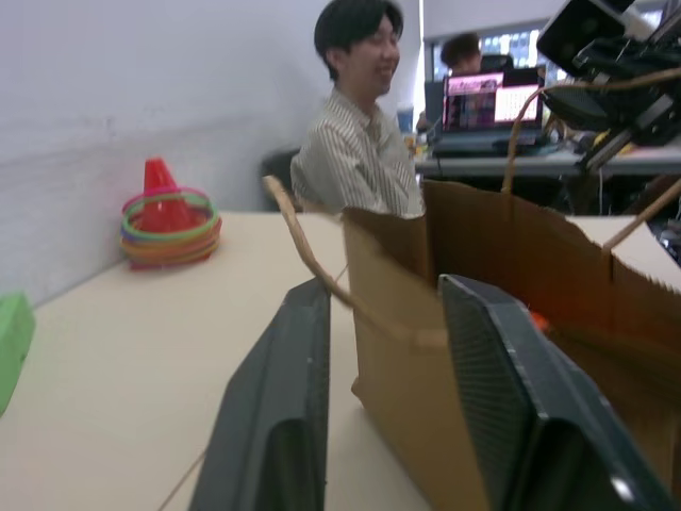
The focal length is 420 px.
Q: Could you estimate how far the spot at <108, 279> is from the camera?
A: 0.675 m
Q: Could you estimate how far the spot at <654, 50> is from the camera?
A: 0.244 m
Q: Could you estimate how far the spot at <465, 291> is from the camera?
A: 0.086 m
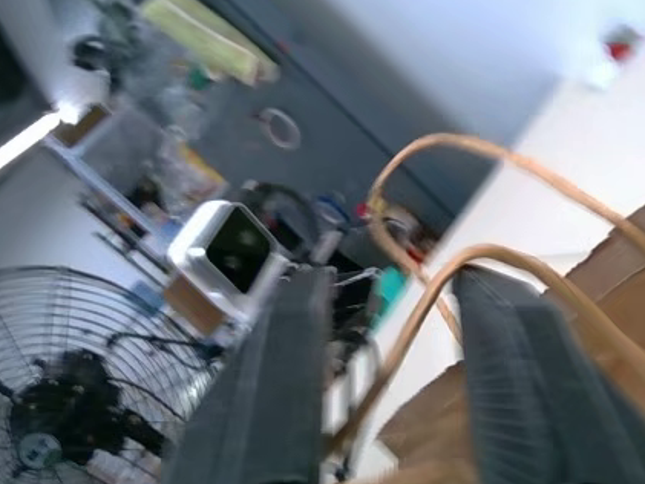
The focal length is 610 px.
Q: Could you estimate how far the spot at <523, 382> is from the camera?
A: 0.069 m
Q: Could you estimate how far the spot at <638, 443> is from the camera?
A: 0.064 m
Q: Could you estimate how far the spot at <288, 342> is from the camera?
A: 0.077 m
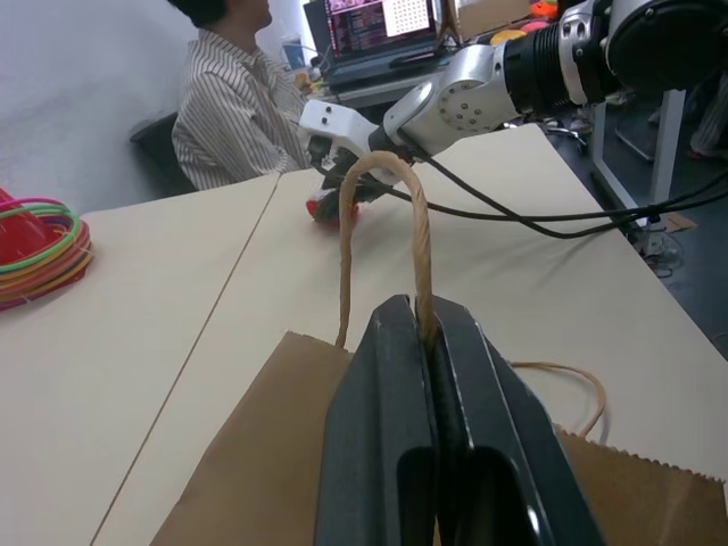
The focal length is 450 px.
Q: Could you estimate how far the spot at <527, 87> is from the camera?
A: 0.329 m
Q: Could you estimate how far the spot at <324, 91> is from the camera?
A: 1.220 m
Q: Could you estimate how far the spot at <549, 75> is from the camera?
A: 0.320 m
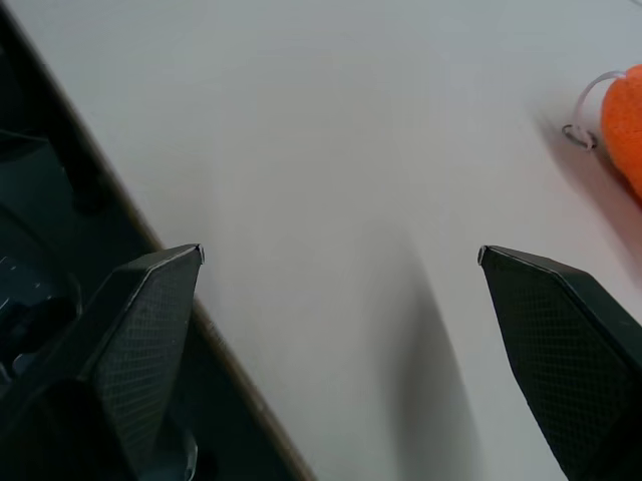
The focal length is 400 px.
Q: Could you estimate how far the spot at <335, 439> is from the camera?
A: 0.099 m
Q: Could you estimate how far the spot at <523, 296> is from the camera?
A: 0.081 m
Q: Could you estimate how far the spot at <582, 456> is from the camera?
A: 0.063 m
